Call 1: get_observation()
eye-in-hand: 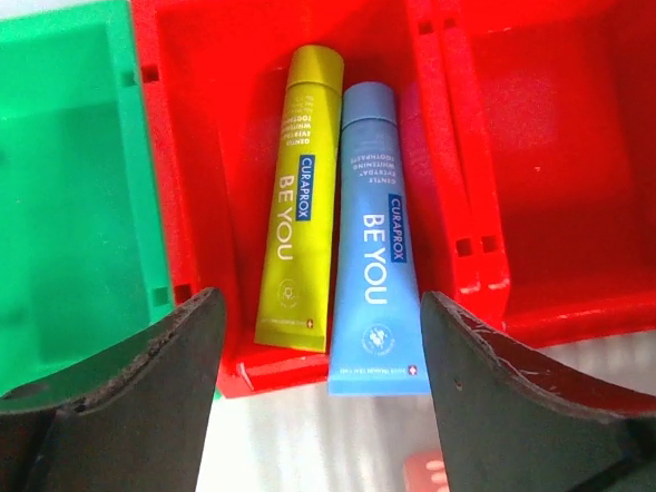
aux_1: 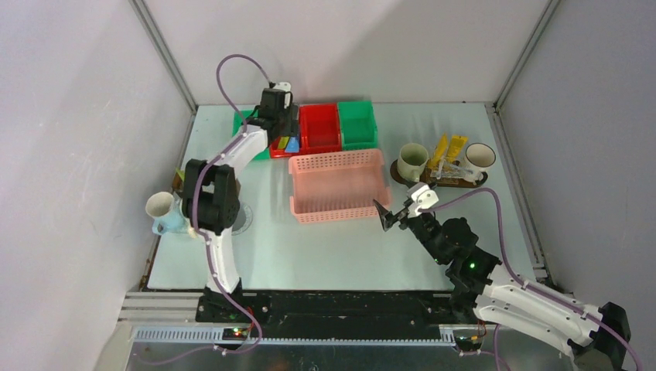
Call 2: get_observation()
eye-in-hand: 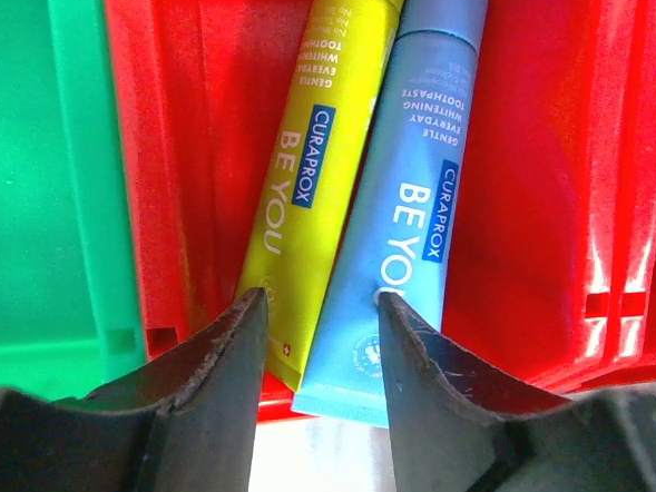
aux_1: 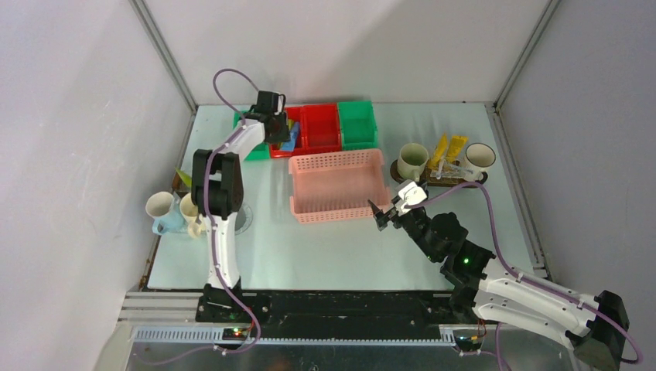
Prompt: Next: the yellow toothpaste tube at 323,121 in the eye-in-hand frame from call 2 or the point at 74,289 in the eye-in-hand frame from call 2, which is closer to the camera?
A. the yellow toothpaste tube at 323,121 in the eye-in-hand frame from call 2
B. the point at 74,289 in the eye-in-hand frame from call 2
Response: A.

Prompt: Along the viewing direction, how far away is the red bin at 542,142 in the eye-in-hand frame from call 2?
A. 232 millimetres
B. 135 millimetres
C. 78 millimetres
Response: B.

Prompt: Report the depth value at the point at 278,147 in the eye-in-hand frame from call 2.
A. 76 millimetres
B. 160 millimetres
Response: B.

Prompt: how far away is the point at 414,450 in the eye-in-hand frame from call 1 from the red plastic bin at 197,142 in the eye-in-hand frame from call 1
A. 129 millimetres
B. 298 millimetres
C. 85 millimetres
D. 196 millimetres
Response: D.

